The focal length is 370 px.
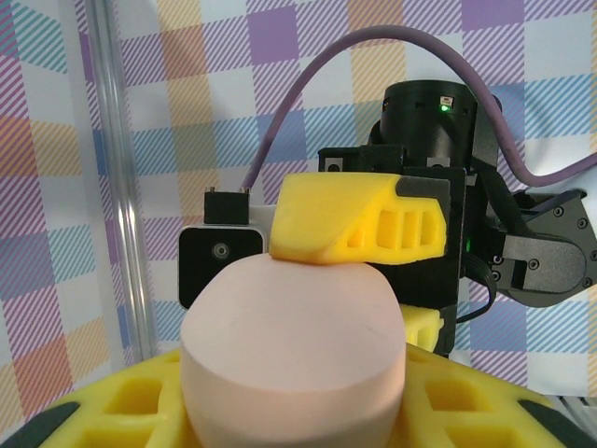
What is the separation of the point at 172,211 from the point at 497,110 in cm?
63.9

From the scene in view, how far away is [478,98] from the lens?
214mm

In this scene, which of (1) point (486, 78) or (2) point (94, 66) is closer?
(1) point (486, 78)

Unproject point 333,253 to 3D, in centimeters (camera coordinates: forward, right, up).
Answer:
(8.3, 0.9, -0.6)

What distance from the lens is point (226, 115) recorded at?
2.242 feet

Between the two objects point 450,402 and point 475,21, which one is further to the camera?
point 475,21

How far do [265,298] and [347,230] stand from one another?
0.027 m

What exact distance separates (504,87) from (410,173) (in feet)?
1.815

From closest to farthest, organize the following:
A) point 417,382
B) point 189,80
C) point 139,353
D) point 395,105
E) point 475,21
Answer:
point 417,382, point 395,105, point 475,21, point 189,80, point 139,353

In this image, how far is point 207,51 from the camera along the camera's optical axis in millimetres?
674

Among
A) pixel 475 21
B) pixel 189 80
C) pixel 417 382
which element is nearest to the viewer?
pixel 417 382

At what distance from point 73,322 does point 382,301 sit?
70.0 cm

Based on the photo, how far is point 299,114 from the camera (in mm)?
651

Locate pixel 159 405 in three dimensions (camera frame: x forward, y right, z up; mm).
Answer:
(61, -22, -30)

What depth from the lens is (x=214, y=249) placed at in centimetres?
17.2

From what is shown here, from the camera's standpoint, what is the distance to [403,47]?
59.6 cm

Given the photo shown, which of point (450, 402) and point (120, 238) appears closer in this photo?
point (450, 402)

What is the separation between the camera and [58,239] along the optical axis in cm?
60.7

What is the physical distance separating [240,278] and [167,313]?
0.762 m

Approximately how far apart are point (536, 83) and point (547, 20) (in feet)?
0.295

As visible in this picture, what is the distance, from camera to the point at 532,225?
0.707 feet

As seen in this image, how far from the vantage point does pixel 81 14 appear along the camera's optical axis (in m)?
0.677

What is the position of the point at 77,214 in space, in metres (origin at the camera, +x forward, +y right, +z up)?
(0.651, -0.385, 0.020)
